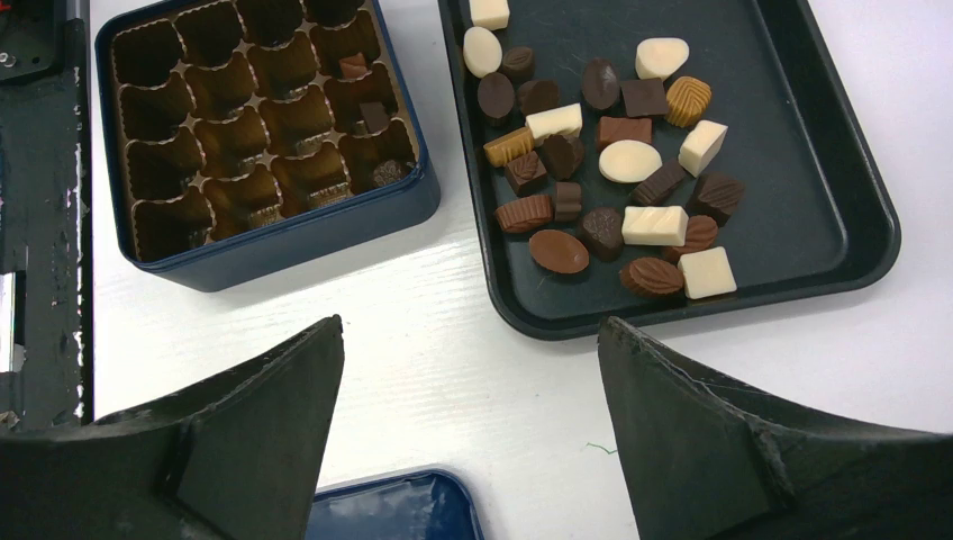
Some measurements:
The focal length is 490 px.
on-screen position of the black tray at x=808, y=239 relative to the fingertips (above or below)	above
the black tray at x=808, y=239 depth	30.3 cm
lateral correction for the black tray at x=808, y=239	right
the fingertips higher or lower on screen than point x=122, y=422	higher
